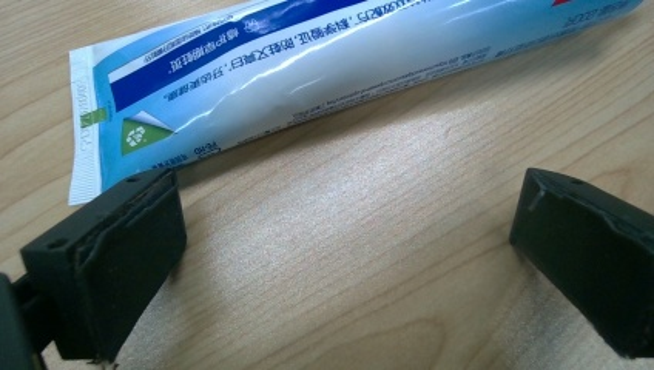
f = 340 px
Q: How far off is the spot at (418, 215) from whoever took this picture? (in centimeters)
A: 10.1cm
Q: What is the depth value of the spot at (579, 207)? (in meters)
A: 0.065m
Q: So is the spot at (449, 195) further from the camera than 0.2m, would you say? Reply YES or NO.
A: NO
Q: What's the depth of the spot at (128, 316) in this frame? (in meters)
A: 0.064m
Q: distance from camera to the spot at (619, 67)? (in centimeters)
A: 12.4cm
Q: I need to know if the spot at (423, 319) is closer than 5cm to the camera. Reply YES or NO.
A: NO
